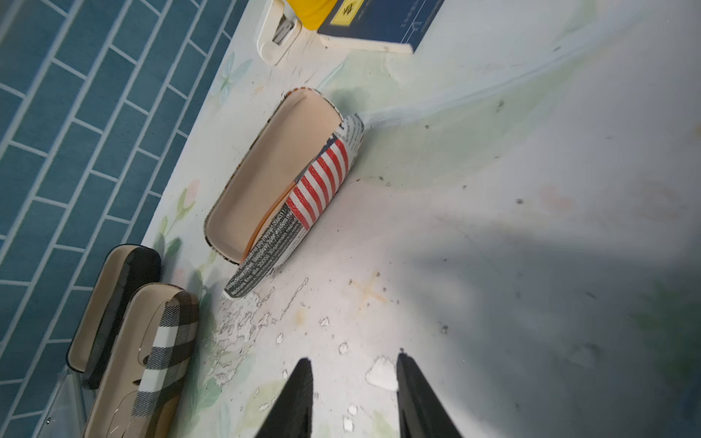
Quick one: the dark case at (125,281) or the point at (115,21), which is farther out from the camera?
point at (115,21)
